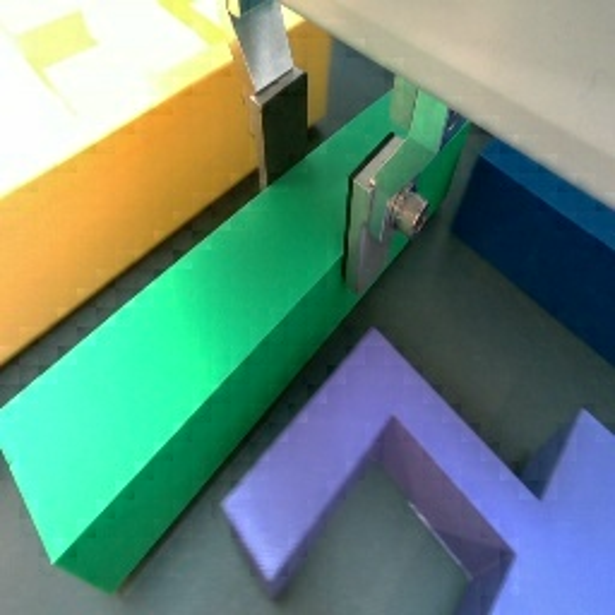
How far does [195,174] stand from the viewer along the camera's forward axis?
0.177 meters

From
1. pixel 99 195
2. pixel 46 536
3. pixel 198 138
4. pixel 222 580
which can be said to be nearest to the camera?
pixel 46 536

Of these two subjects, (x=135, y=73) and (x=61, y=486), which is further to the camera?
(x=135, y=73)

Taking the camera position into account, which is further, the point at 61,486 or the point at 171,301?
the point at 171,301

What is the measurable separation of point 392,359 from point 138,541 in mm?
93

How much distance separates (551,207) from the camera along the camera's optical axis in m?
0.157

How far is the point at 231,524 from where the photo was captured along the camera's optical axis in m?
0.105

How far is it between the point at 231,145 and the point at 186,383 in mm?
107

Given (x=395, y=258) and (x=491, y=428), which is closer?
(x=491, y=428)

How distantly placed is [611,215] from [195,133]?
180 mm

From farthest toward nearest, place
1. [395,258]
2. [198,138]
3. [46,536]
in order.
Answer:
[395,258] > [198,138] > [46,536]

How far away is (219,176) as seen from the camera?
190 millimetres

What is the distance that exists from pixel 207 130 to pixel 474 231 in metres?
0.136

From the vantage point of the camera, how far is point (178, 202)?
6.99 inches

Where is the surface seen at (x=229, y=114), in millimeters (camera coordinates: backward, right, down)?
(-176, -34, -68)

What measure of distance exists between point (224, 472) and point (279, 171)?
0.097 meters

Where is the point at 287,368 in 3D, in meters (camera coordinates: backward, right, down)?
(-0.150, -0.005, 0.018)

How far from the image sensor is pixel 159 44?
18.4 centimetres

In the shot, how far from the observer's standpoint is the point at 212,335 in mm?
122

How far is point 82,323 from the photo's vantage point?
0.161 meters

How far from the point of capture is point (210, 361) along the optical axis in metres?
0.117

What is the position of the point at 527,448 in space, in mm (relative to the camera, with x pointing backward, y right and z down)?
(-147, 90, 42)

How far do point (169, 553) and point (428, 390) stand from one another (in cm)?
9.5
